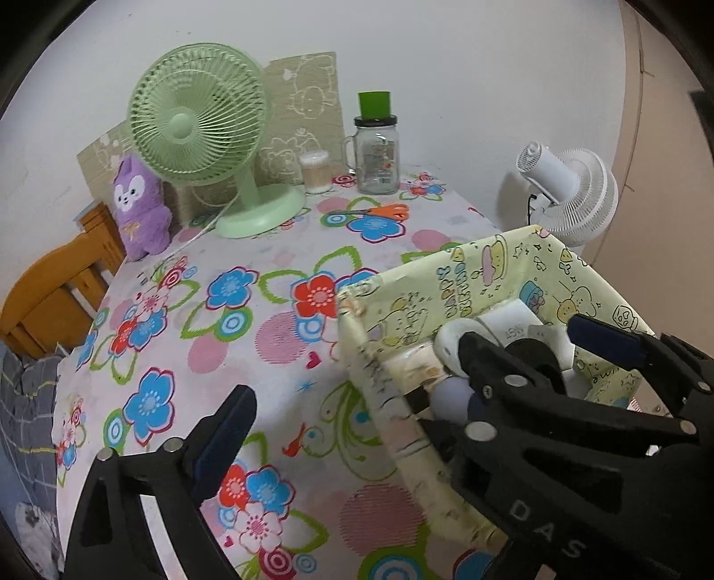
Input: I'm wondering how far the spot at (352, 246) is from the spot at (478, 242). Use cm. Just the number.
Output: 20.0
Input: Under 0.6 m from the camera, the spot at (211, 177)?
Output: yep
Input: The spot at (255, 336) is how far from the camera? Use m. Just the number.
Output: 0.270
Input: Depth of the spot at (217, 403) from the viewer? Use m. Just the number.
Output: 0.221
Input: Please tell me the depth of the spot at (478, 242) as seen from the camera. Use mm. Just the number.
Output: 184
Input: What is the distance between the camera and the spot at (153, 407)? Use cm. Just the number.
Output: 21.7
